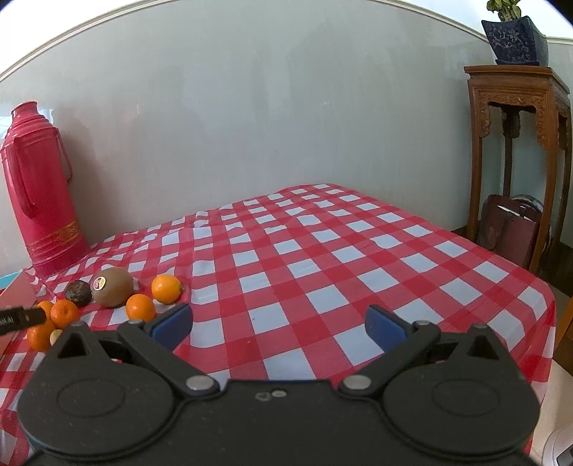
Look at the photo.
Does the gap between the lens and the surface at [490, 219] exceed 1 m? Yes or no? no
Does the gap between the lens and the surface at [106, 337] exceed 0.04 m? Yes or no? yes
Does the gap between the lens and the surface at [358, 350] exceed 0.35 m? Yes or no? no
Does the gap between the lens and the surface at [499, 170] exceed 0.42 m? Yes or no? yes
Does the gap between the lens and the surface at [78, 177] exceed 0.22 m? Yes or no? yes
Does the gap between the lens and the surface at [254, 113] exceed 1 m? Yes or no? no
